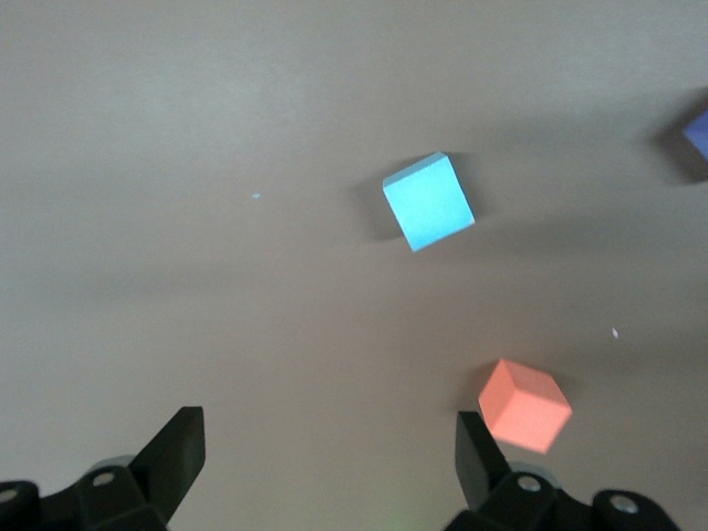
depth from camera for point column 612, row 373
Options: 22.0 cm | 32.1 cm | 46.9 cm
46.9 cm

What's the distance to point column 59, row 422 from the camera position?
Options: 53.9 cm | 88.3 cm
53.9 cm

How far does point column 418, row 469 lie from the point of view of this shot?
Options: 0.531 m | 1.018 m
0.531 m

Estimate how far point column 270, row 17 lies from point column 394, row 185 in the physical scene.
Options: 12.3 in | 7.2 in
7.2 in

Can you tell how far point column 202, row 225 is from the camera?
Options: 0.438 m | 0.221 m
0.438 m

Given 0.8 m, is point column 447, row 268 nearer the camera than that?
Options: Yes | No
Yes

